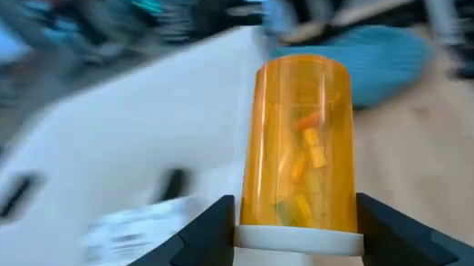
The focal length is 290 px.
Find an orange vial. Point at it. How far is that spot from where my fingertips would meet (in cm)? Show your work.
Where the fingertips would meet: at (291, 204), depth ≈ 11.0 cm
Orange vial: at (304, 146), depth ≈ 9.8 cm
Ahead = object depth − fingertip depth = 9.8 − 11.0 = -1.2 cm
Right of the fingertips ≈ 0.3 cm
Down from the fingertips ≈ -2.2 cm
Total distance = √(ahead² + right² + down²) = √((-1.2)² + 0.3² + (-2.2)²) = 2.5 cm
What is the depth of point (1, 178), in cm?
38.2
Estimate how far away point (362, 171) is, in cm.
43.1
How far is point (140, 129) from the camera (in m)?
0.462
